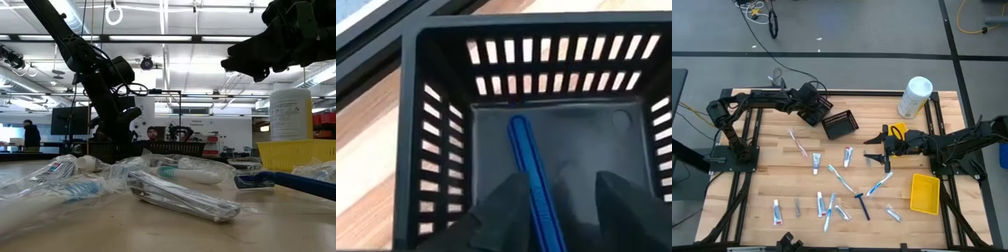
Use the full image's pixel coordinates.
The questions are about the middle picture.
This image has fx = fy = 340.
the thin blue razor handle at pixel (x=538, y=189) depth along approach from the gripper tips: 27 millimeters.
